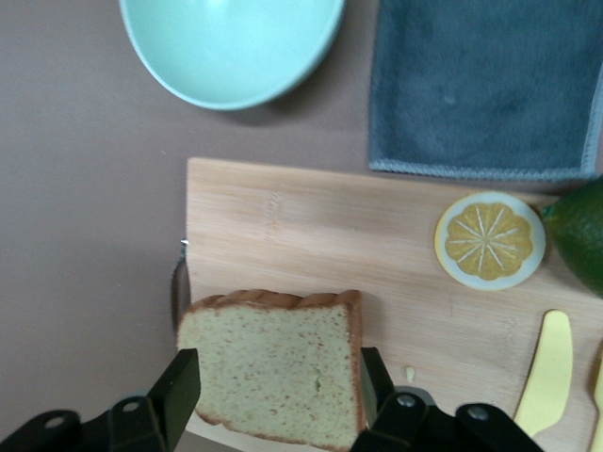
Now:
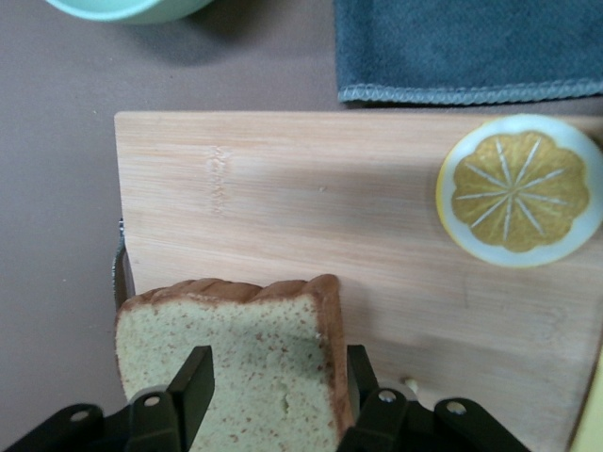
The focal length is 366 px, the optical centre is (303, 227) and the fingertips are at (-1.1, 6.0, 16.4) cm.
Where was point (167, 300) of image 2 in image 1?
[227, 305]
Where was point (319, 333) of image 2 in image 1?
[348, 332]
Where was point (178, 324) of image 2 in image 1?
[235, 324]
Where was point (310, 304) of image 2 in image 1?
[343, 311]
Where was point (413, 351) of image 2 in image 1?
[412, 346]
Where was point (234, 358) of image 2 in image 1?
[279, 350]
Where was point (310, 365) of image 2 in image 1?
[339, 355]
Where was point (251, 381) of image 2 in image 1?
[292, 368]
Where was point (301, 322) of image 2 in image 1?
[335, 324]
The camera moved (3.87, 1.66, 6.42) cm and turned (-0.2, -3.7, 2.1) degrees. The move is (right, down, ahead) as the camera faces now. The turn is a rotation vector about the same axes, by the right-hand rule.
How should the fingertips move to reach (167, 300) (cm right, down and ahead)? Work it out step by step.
Match in image 1: (227, 305)
Lens distortion: small
Corrected for the turn = (227, 305) rotated by (0.2, 3.7, -2.1) degrees = (254, 305)
Shift in x = 254 - 167 = 87 px
Pixels from centre = 254 - 303 = -49 px
Depth = (focal length × move right - pixels from centre × move ahead) / shift = (366 × 3.87 - (-49) × 6.42) / 87 = (1416.42 - (-314.58)) / 87 = 1731 / 87 = 19.9 cm
Right of the camera = (x - centre x) × depth / focal length = (167 - 303) × 19.9 / 366 = -7.4 cm
Down from the camera = (y - centre y) × depth / focal length = (300 - 227) × 19.9 / 366 = 4.0 cm
Offset = (right, down, depth) - fingertips = (-7.4, 4.0, 19.9) - (-1.1, 6.0, 16.4) = (-6.3, -2.0, 3.5) cm
Between the fingers? no
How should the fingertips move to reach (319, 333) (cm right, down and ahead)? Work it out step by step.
Match in image 1: (348, 332)
Lens distortion: small
Corrected for the turn = (348, 332) rotated by (0.2, 3.7, -2.1) degrees = (376, 330)
Shift in x = 376 - 319 = 57 px
Pixels from centre = 376 - 303 = 73 px
Depth = (focal length × move right - pixels from centre × move ahead) / shift = (366 × 3.87 - 73 × 6.42) / 57 = (1416.42 - 468.66) / 57 = 947.76 / 57 = 16.6 cm
Right of the camera = (x - centre x) × depth / focal length = (319 - 303) × 16.6 / 366 = 0.7 cm
Down from the camera = (y - centre y) × depth / focal length = (333 - 227) × 16.6 / 366 = 4.8 cm
Offset = (right, down, depth) - fingertips = (0.7, 4.8, 16.6) - (-1.1, 6.0, 16.4) = (1.8, -1.2, 0.2) cm
Between the fingers? maybe
